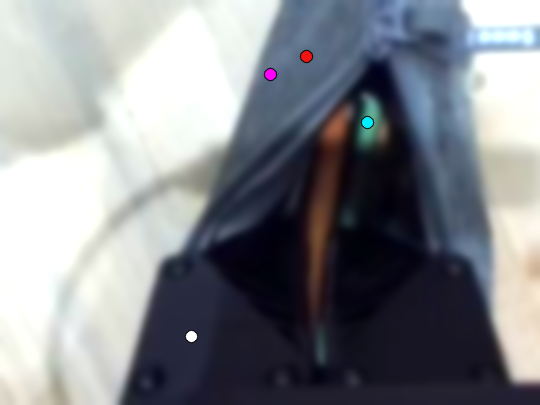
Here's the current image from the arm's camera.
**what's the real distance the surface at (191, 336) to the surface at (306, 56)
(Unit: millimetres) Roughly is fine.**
105 millimeters.

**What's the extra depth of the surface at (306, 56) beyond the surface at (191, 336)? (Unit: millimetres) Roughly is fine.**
51 millimeters.

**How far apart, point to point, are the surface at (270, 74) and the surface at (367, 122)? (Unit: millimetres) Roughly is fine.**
55 millimeters.

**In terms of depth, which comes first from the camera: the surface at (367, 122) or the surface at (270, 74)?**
The surface at (367, 122).

